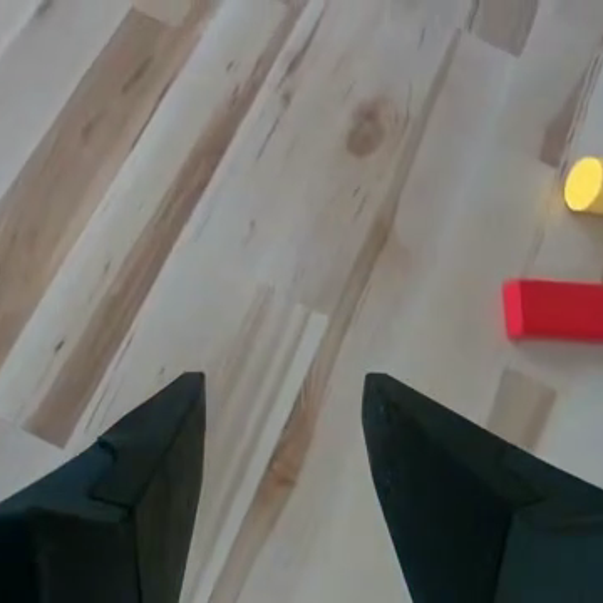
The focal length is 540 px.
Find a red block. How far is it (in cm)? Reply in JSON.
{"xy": [592, 312], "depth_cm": 28.1}
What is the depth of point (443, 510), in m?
0.074
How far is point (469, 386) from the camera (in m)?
0.279
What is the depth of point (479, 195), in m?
0.308
